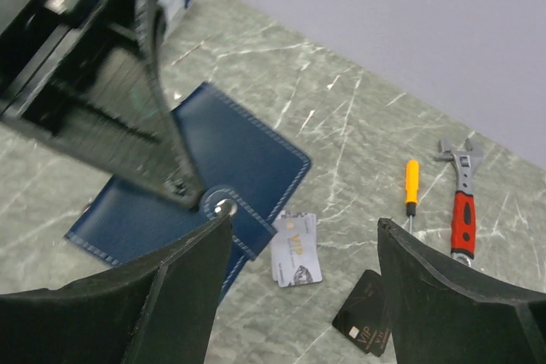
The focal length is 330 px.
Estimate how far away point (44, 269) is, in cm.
33.8
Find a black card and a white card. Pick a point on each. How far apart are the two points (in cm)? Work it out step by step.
Black card: at (360, 322), depth ~ 39.4 cm
White card: at (294, 253), depth ~ 41.3 cm
Offset across the image ~ 11.1 cm
Depth offset = 41.3 - 39.4 = 1.9 cm
Total distance = sqrt(offset across the image**2 + depth offset**2) = sqrt(11.1**2 + 1.9**2) = 11.3 cm
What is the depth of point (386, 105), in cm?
60.2
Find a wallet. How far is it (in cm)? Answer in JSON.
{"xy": [251, 165], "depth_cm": 18.3}
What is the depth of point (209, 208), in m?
0.17
